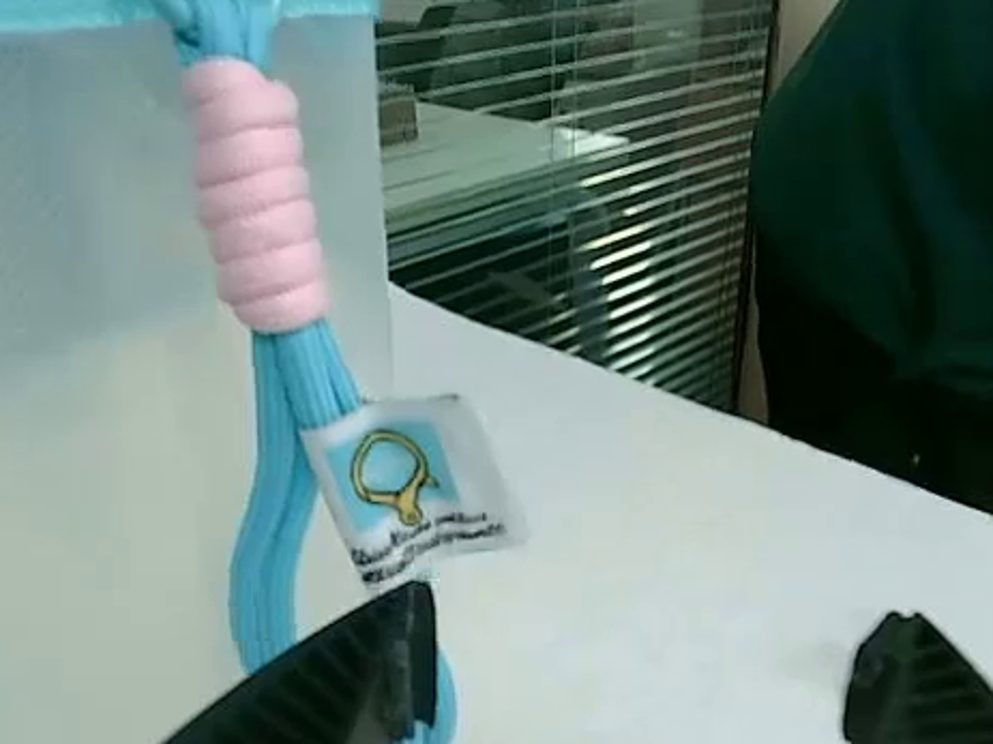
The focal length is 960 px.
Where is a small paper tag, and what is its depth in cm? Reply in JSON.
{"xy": [415, 489], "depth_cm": 14.4}
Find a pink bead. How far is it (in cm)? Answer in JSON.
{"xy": [256, 213], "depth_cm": 12.6}
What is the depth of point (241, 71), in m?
0.124
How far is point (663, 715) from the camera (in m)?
0.344
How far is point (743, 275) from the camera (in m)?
1.141
